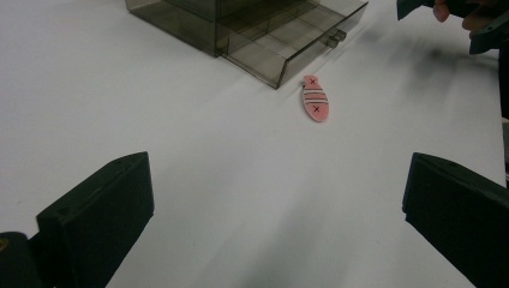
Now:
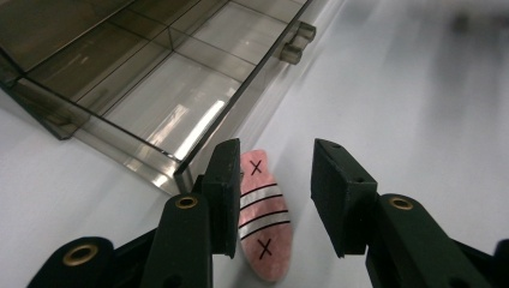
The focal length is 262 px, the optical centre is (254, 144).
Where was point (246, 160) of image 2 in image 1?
[308, 78]
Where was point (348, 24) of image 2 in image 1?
[365, 41]
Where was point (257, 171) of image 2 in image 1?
[313, 83]
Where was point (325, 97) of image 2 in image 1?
[348, 68]
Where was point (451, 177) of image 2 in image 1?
[413, 110]
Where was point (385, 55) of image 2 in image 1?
[385, 58]
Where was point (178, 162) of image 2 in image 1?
[285, 58]
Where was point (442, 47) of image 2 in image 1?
[419, 61]
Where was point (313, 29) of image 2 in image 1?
[345, 34]
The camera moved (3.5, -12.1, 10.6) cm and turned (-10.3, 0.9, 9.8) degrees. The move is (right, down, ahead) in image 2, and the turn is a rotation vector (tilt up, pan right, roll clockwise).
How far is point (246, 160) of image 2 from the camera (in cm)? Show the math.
Match in image 1: (308, 78)
Lens distortion: small
Without the rotation = (308, 78) rotated by (10.3, -0.9, -9.8) degrees = (290, 17)
Disparity in y = 17 - 160 = -143 px
Pixels from centre = 17 - 144 = -127 px
Depth = (focal length * move down - pixels from centre * move ahead) / disparity = (262 * (-12.1) - (-127) * 10.6) / (-143) = (-3170.2 - (-1346.2)) / (-143) = -1824 / (-143) = 12.8 cm
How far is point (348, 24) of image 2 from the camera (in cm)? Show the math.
Match in image 1: (365, 41)
Lens distortion: small
Without the rotation = (365, 41) rotated by (10.3, -0.9, -9.8) degrees = (346, -37)
Disparity in y = -37 - 24 = -61 px
Pixels from centre = -37 - 144 = -181 px
Depth = (focal length * move down - pixels from centre * move ahead) / disparity = (262 * (-12.1) - (-181) * 10.6) / (-61) = (-3170.2 - (-1918.6)) / (-61) = -1251.6 / (-61) = 20.5 cm
